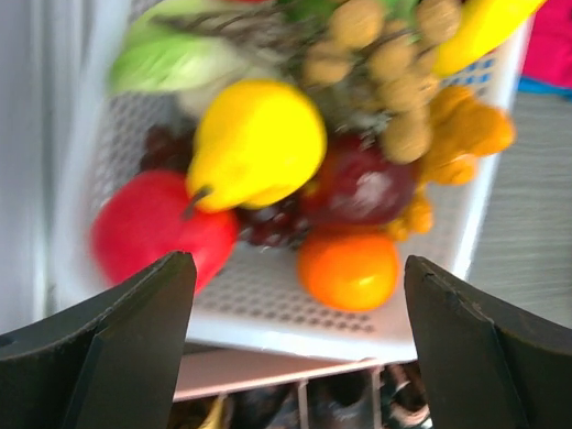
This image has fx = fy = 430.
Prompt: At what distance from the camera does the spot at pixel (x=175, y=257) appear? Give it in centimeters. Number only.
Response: 13.6

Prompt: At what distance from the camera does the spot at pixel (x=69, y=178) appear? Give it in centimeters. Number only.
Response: 24.8

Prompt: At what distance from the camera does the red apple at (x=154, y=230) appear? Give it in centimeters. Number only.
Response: 22.6

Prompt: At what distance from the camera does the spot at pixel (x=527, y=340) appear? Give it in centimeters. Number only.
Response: 7.1

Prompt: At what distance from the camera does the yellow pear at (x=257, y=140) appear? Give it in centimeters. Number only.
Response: 21.7

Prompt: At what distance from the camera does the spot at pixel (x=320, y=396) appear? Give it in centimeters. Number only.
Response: 32.6

